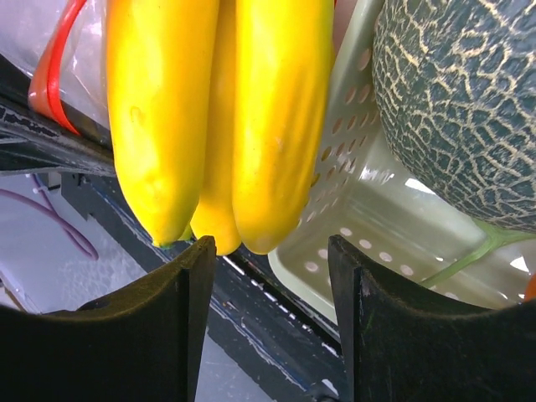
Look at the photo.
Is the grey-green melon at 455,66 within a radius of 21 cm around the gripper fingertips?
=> Yes
